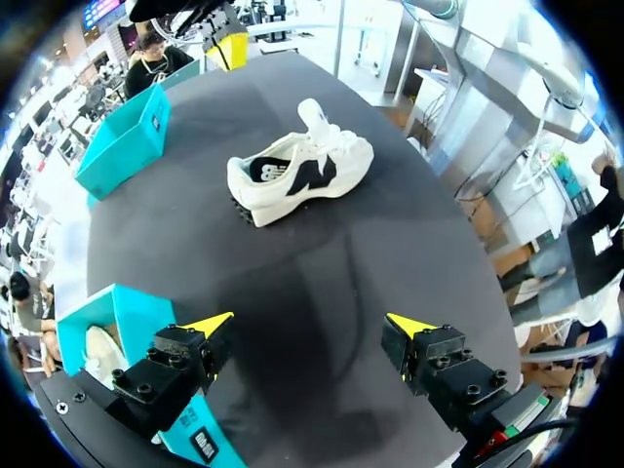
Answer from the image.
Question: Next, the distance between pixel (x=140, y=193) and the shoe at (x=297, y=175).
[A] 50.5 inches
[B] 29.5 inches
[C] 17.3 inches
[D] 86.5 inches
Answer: [C] 17.3 inches

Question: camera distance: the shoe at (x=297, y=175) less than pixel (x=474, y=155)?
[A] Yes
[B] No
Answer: [A] Yes

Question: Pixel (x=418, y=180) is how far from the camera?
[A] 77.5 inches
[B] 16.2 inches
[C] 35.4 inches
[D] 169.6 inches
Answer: [B] 16.2 inches

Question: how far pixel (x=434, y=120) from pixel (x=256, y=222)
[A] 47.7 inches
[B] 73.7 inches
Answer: [A] 47.7 inches

